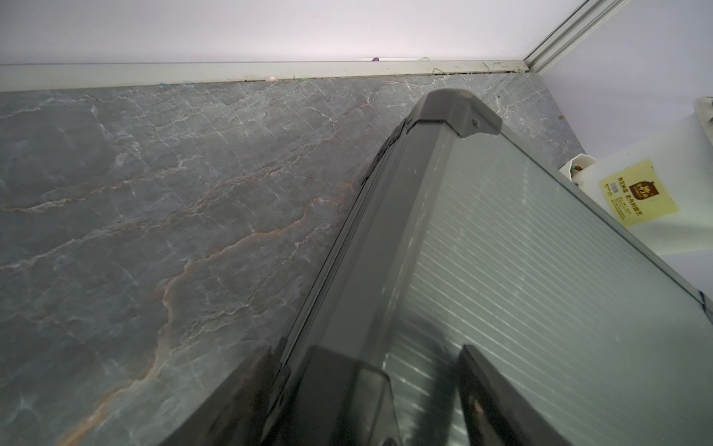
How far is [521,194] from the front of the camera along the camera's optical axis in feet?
0.462

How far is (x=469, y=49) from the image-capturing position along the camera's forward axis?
0.347 meters

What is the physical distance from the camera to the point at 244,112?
200 millimetres

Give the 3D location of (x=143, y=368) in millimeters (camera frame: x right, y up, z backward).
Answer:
(-114, -74, -132)

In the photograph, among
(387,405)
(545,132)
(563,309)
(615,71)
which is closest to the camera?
(387,405)

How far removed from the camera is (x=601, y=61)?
426 millimetres

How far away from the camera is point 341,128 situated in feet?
0.767

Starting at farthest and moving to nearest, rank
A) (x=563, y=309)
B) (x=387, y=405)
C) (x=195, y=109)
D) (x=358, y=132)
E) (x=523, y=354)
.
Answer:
(x=358, y=132) > (x=195, y=109) > (x=563, y=309) > (x=523, y=354) > (x=387, y=405)

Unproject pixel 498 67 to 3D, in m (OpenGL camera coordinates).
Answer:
(0.219, 0.223, -0.393)

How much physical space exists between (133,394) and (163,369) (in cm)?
1.5

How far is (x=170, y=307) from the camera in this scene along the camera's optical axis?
0.472 ft

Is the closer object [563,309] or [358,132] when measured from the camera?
[563,309]

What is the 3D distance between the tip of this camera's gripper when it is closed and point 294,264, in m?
0.097

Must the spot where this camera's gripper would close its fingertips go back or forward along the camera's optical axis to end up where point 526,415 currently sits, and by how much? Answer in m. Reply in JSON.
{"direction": "back", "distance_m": 0.029}

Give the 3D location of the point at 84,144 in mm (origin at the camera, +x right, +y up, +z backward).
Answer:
(-169, 43, -152)

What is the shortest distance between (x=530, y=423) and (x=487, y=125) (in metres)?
0.120

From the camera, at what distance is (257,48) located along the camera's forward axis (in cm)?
22.1

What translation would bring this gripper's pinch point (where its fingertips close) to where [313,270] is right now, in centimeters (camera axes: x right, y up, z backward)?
(-3.3, 1.6, -8.7)

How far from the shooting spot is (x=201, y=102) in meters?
0.189

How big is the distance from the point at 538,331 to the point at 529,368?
0.019m

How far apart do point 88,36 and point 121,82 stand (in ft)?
0.104

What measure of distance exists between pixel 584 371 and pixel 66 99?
1.086 feet

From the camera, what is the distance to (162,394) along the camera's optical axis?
0.431 ft

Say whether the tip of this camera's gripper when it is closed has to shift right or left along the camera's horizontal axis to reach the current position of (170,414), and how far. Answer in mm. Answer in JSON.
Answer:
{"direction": "left", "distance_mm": 99}

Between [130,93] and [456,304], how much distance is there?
0.238 meters

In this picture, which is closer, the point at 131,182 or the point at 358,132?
the point at 131,182
